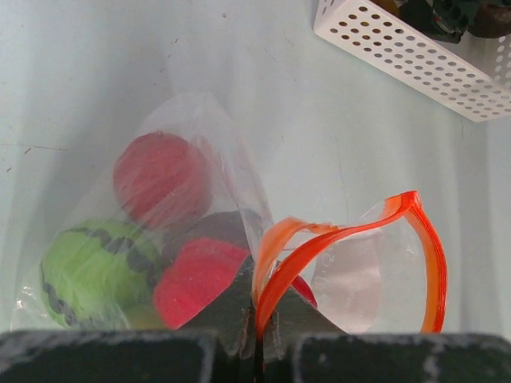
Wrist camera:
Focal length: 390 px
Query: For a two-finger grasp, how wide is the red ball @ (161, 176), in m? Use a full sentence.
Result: From the image, the width of the red ball @ (161, 176) is estimated at 0.081 metres.
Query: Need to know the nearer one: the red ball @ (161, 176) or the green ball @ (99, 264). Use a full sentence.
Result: Between the red ball @ (161, 176) and the green ball @ (99, 264), the one more in the foreground is the green ball.
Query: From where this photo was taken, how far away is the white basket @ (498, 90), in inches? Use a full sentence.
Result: Looking through the camera, the white basket @ (498, 90) is about 16.8 inches away.
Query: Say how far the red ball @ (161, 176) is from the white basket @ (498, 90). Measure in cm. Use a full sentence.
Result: distance from the red ball @ (161, 176) to the white basket @ (498, 90) is roughly 37.5 centimetres
